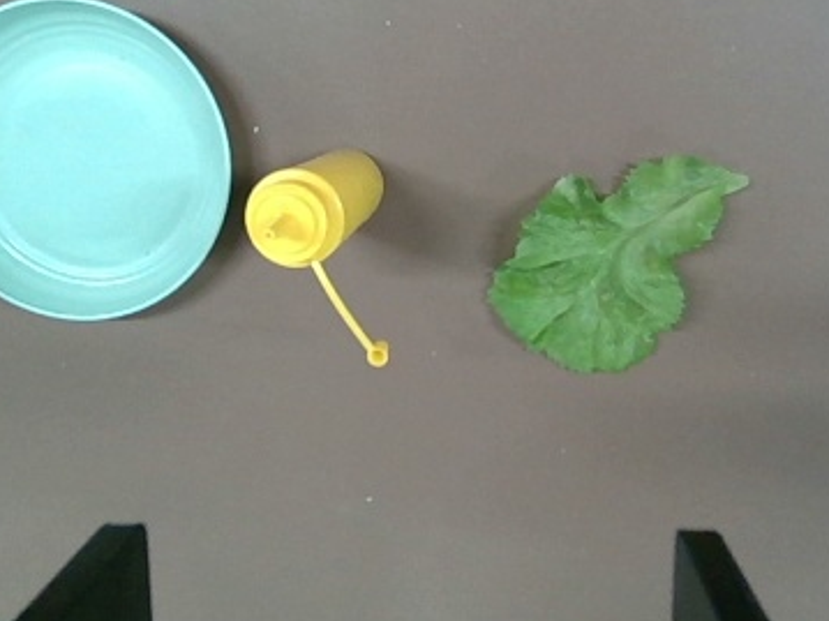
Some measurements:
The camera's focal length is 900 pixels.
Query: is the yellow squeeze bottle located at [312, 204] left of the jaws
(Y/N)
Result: Y
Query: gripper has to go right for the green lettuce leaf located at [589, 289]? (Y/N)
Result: Y
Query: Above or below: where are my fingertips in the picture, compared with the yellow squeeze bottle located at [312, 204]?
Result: below
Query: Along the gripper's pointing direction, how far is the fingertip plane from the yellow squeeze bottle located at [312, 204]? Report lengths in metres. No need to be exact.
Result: about 0.25 metres
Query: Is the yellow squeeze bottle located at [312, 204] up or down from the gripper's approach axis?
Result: up
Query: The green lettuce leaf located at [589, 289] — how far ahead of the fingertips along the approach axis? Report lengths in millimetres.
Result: about 392 millimetres
